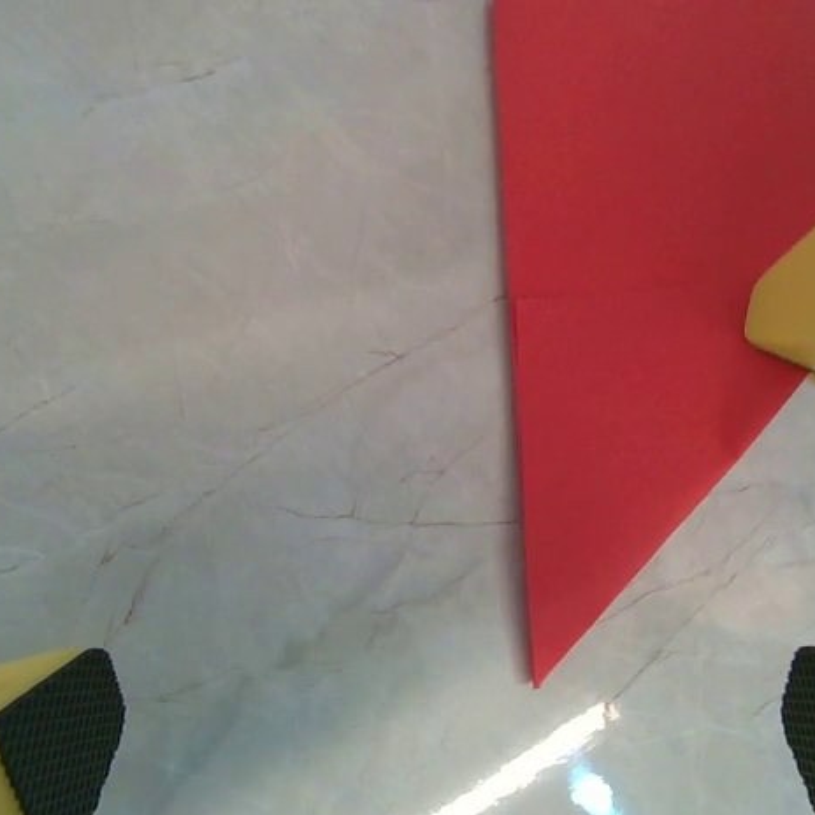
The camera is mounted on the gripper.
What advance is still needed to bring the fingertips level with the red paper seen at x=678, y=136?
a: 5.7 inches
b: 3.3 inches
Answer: a
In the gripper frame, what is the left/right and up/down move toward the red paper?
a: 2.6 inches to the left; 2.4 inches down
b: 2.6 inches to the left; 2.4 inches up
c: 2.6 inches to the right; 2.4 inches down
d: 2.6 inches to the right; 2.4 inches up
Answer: d
